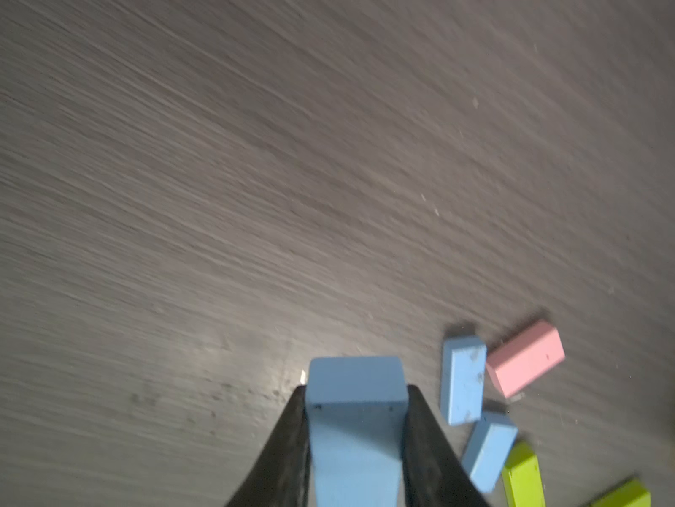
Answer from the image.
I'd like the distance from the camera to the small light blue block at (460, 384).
210 millimeters
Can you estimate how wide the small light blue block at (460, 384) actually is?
32 millimeters
